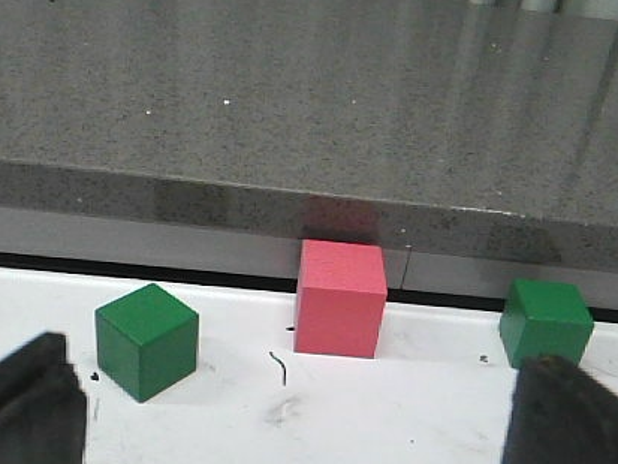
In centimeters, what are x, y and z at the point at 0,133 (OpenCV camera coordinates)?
(-23.5, -7.5, 56.4)

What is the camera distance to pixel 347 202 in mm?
545

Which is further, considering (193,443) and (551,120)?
(551,120)

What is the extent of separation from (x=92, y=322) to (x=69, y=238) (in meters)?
0.077

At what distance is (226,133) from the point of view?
61.1 cm

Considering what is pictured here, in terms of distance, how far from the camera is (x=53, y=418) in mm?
98

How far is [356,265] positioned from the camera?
0.530 metres

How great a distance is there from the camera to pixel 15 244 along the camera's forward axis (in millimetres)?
579

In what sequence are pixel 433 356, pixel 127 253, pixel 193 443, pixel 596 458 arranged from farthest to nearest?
1. pixel 127 253
2. pixel 433 356
3. pixel 193 443
4. pixel 596 458

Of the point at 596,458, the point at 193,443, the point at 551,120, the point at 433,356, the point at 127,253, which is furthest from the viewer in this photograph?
the point at 551,120

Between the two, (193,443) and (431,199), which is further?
(431,199)

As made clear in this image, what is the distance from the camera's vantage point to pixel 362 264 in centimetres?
53.3

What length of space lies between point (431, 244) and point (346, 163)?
0.308ft

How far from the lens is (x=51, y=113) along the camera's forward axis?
0.603 metres

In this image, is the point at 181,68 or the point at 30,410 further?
the point at 181,68

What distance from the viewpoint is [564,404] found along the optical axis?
0.097 m

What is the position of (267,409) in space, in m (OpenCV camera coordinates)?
(-0.028, 0.116, 0.483)

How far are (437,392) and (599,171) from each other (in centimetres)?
25.5

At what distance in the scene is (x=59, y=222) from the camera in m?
0.566

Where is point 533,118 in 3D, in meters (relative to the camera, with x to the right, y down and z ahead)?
(0.219, -0.110, 0.717)

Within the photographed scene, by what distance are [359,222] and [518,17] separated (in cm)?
63.4

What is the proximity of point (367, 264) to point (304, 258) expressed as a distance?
1.81 inches

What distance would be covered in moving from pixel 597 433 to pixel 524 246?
0.494m
